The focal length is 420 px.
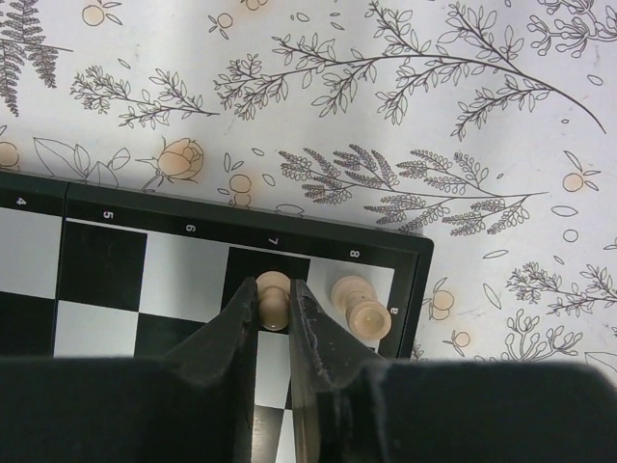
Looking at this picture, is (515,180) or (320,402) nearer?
(320,402)

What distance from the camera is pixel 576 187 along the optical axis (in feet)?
0.603

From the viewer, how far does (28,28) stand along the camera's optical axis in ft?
0.513

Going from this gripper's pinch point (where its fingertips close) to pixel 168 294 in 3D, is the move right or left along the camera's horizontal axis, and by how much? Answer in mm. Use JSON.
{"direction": "left", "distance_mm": 43}

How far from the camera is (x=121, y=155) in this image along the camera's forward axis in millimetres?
166

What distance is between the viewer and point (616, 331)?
194 millimetres

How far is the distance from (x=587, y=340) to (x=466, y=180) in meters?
0.092

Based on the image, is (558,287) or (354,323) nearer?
(354,323)

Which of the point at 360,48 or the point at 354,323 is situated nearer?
the point at 354,323

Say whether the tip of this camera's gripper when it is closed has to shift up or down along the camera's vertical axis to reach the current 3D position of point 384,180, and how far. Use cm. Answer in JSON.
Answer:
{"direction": "up", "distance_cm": 4.1}

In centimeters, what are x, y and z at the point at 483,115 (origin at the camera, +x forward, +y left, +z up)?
(17.7, -7.1, 4.8)

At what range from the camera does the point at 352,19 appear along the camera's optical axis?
0.167 meters

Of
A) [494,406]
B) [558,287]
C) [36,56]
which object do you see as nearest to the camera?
[494,406]

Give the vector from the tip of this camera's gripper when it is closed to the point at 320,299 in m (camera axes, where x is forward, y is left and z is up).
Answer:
(0.015, -0.016, -0.007)

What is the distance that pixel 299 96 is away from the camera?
0.169 m

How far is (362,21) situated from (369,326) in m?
0.118

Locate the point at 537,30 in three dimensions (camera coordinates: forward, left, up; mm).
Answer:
(174, -92, 81)

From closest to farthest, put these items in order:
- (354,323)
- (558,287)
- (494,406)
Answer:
(494,406) < (354,323) < (558,287)

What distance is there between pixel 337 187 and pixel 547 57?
0.326ft

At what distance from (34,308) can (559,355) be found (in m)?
0.225

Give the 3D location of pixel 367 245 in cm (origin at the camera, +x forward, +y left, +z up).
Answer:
(16.2, -2.2, -0.5)

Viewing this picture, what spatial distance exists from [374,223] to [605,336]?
0.385 ft

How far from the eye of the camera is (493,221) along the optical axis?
0.600 ft

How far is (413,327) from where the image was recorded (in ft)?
0.552

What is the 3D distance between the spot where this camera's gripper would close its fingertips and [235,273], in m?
0.020

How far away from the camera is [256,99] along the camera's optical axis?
0.551ft

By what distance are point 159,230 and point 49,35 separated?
0.295ft
